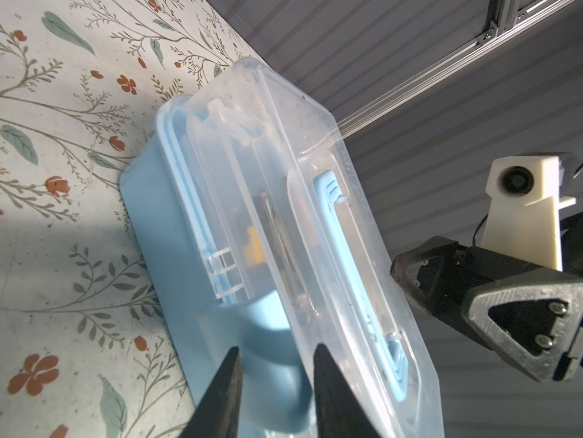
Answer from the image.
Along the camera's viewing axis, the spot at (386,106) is 76 cm out.
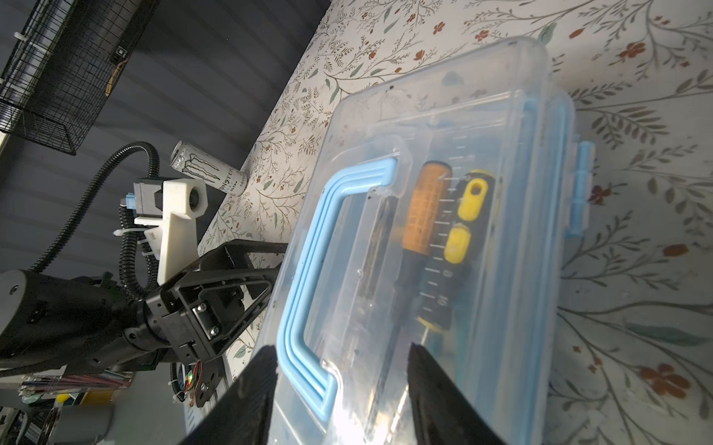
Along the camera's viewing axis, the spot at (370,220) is 15 cm out.
